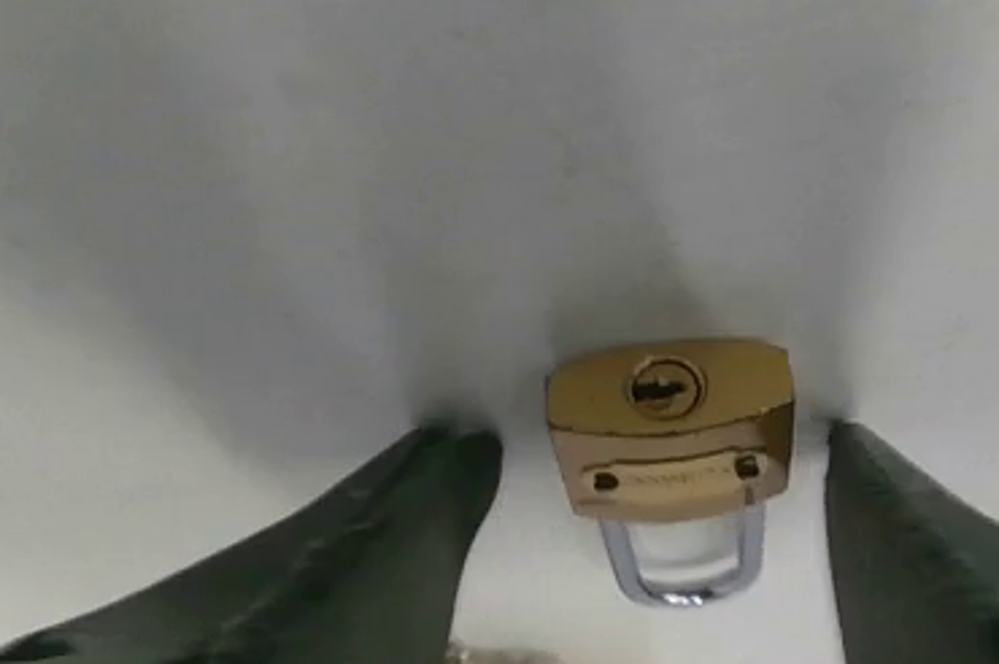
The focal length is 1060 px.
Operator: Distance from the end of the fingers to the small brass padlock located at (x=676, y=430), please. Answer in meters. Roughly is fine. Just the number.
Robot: 0.02
